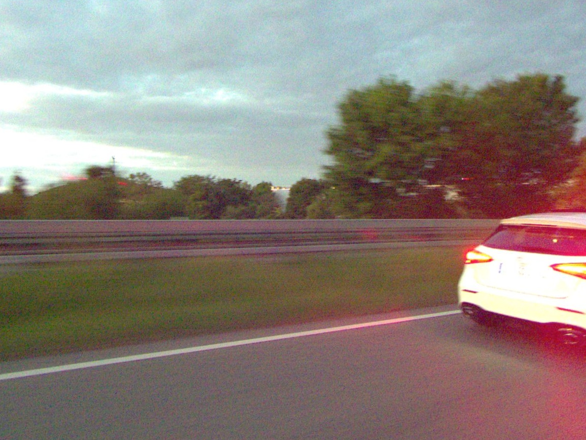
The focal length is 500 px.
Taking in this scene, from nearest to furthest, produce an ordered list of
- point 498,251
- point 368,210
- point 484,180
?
point 498,251 → point 368,210 → point 484,180

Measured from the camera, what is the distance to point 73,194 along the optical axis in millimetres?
30582

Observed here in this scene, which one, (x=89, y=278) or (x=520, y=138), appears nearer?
(x=89, y=278)

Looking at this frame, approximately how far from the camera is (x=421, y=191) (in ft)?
108

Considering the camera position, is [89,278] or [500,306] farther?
[89,278]

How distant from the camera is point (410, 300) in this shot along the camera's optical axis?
5.17 meters

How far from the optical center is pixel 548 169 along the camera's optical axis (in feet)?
117

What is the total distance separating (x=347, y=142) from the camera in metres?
29.5

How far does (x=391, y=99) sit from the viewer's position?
93.5ft

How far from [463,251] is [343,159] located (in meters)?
25.1

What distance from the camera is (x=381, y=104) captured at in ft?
92.4

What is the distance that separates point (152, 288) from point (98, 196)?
23389 millimetres

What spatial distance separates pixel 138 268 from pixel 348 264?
3.80 meters

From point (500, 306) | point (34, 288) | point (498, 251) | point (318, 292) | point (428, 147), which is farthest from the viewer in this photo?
point (428, 147)

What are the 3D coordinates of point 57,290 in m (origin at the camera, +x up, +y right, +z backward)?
(-0.85, -2.95, -6.04)

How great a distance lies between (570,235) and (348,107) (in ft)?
83.1

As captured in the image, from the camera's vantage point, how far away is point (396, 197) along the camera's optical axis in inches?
1190

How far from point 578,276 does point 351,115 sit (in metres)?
24.8

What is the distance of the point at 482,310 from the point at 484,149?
29012mm

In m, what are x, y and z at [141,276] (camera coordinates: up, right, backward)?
(-0.82, -2.27, -7.32)

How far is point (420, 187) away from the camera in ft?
101

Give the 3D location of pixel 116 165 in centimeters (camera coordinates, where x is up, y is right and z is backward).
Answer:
(438, -1476, -4050)
